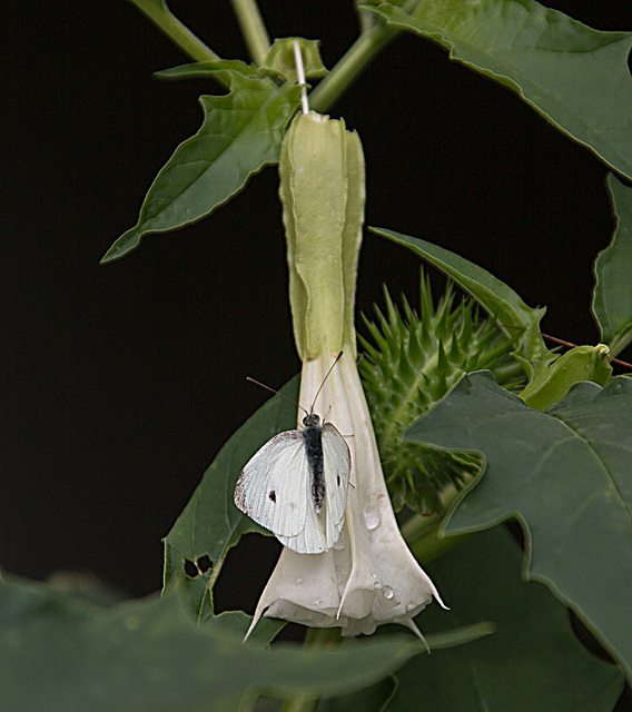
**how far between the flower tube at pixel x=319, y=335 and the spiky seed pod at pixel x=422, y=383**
Approx. 3.0 centimetres

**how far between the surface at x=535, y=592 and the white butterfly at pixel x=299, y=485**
Approx. 8.9 centimetres

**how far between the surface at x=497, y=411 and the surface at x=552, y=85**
Approx. 6.5 centimetres

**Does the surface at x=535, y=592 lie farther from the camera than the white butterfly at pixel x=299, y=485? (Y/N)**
Y

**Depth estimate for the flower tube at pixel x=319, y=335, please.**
Approx. 24.4 centimetres

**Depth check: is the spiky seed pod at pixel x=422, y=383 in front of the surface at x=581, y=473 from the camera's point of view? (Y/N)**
N

